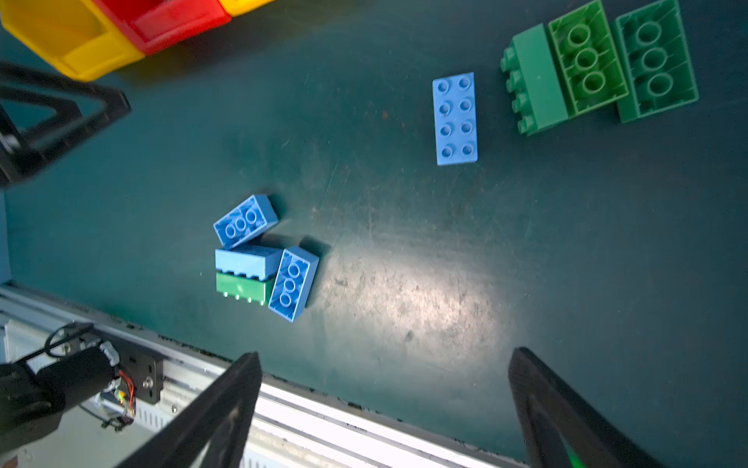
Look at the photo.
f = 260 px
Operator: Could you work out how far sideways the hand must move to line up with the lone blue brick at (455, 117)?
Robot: Right 2.6 inches.
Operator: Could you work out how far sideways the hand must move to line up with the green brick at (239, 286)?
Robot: Left 5.5 inches.
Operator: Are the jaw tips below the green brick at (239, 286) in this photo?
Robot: Yes.
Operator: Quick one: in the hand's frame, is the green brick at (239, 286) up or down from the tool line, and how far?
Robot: Down 3.7 inches.
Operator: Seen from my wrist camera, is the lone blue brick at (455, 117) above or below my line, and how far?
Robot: Up 2.4 inches.
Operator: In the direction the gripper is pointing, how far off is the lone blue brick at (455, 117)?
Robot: ~6.3 inches.
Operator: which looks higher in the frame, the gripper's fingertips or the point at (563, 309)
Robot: The point at (563, 309).
